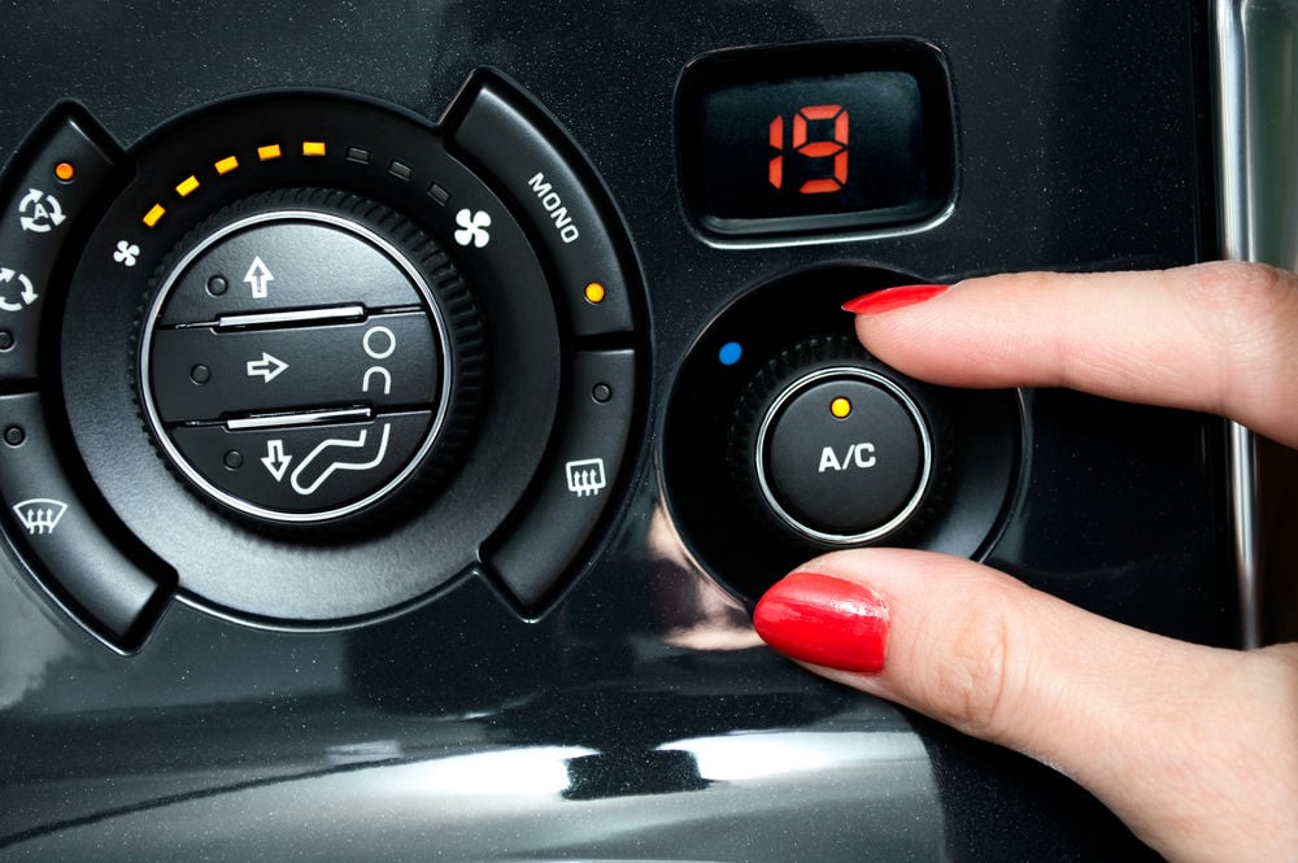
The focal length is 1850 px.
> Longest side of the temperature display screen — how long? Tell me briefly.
About 0.033 m, I think.
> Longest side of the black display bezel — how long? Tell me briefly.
About 0.034 m, I think.
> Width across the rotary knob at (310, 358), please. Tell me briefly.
About 0.041 m across.
